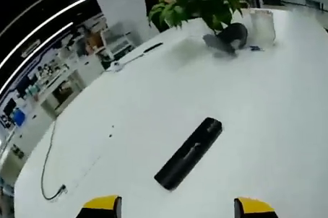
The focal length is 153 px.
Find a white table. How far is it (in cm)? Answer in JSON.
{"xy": [287, 117], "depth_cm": 23.8}
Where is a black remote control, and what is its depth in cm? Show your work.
Location: (188, 153)
Endpoints: (181, 146), (198, 160)
Apparent size = sqrt((198 - 181)^2 + (160 - 146)^2) = 22 px
Physical size ≈ 3.9 cm
Distance = focal length * physical size / apparent size = 153 * 3.9 / 22 = 27.1 cm
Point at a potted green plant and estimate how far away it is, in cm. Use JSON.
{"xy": [204, 0], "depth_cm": 37.6}
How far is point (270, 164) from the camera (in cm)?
20.0
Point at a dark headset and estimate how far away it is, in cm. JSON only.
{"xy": [227, 37], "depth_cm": 47.1}
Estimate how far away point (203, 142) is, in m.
0.258
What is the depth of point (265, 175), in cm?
19.2
